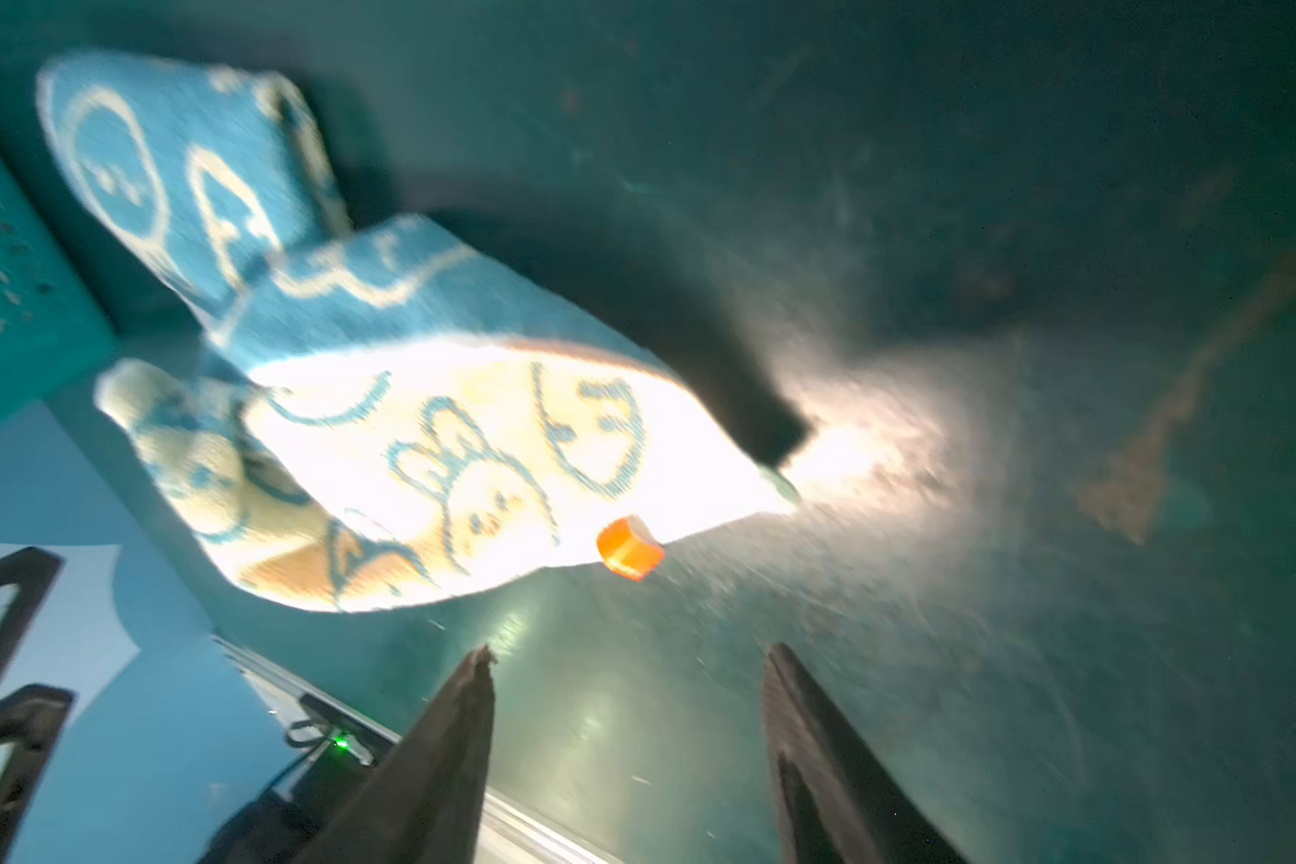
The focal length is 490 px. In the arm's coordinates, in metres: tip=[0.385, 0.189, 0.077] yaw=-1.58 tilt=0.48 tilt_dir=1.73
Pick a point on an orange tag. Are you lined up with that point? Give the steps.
Orange tag: at (630, 551)
Spot straight below the gripper: (702, 496)
Offset right in the image ≈ -0.020 m
Offset up in the image ≈ -0.026 m
Image right, in the arm's axes = (cos(yaw), sin(yaw)) = (cos(-1.58), sin(-1.58)) = (-0.009, -1.000)
Image up, in the arm's axes = (-sin(yaw), cos(yaw)) = (1.000, -0.009)
Move = offset right × image right + offset up × image up = -0.020 × (-0.009, -1.000) + (-0.026) × (1.000, -0.009) = (-0.026, 0.020) m
Goal = tip + move = (0.385, 0.189) + (-0.026, 0.020) = (0.359, 0.209) m
Length of the move = √((-0.026)² + 0.020²) = 0.033 m
Lined up (within 0.02 m)? 0.033 ≥ 0.02, so no
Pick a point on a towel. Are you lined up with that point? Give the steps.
Towel: at (408, 440)
Spot straight below the gripper: (702, 496)
Offset right in the image ≈ -0.097 m
Offset up in the image ≈ -0.003 m
Image right, in the arm's axes = (cos(yaw), sin(yaw)) = (cos(-1.58), sin(-1.58)) = (-0.009, -1.000)
Image up, in the arm's axes = (-sin(yaw), cos(yaw)) = (1.000, -0.009)
Move = offset right × image right + offset up × image up = -0.097 × (-0.009, -1.000) + (-0.003) × (1.000, -0.009) = (-0.002, 0.097) m
Goal = tip + move = (0.385, 0.189) + (-0.002, 0.097) = (0.383, 0.286) m
Length of the move = √((-0.002)² + 0.097²) = 0.097 m
Lined up (within 0.02 m)? 0.097 ≥ 0.02, so no
